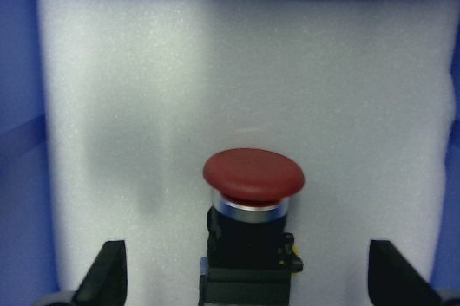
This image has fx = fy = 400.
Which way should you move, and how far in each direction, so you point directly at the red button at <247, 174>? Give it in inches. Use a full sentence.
You point straight at the red button at <247, 174> after moving 0.1 in left and 1.3 in up.

